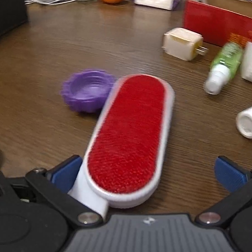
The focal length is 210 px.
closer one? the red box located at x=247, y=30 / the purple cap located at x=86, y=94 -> The purple cap, it seems.
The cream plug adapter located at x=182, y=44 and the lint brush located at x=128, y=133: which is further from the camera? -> Probably the cream plug adapter.
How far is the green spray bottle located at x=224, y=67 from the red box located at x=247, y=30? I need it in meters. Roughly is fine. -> My estimate is 0.13 m.
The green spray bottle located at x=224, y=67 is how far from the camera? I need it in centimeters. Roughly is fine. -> 24 cm or so.
